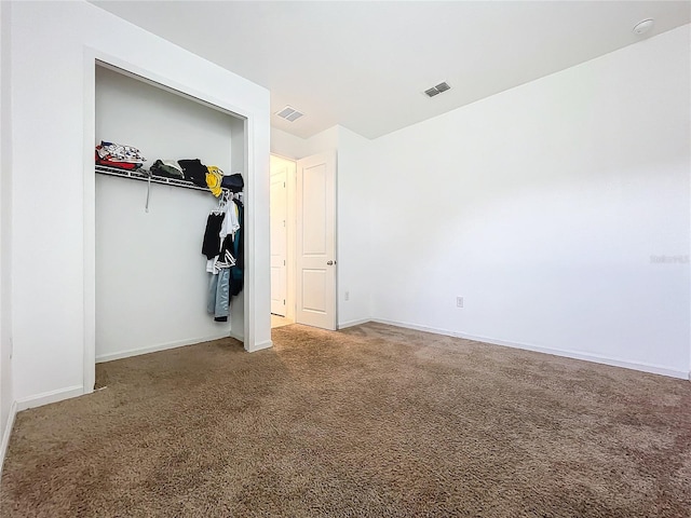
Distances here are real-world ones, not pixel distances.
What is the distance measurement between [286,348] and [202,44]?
278 cm

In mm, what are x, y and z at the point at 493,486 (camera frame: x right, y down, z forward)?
(578, 886, 1189)

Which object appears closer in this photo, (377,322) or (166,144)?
(166,144)

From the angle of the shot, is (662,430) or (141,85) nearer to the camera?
(662,430)

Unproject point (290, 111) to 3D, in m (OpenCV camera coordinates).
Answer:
(-0.65, -1.75, 3.63)

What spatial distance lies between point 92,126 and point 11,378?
5.26ft

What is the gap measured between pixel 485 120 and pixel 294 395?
11.0 feet

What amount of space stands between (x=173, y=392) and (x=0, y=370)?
2.76ft

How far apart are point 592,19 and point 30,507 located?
4111 mm

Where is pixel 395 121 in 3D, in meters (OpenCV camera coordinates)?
(0.64, -1.77, 3.92)

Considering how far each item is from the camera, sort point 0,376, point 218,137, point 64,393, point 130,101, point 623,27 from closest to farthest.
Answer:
point 0,376 → point 64,393 → point 623,27 → point 130,101 → point 218,137

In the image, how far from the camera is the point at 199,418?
170 cm

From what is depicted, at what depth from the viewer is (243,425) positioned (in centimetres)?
162

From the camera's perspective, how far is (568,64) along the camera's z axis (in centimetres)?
276

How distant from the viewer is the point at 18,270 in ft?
5.86

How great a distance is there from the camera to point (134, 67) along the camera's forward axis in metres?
2.27

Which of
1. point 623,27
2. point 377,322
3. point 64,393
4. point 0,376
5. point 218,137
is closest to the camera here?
point 0,376

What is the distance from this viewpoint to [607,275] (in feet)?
8.61

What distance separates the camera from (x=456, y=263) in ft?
11.8

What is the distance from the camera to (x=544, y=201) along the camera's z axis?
2.96 m

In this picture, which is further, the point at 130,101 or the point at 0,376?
the point at 130,101

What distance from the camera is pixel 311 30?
237 centimetres

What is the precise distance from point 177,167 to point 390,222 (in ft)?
8.63
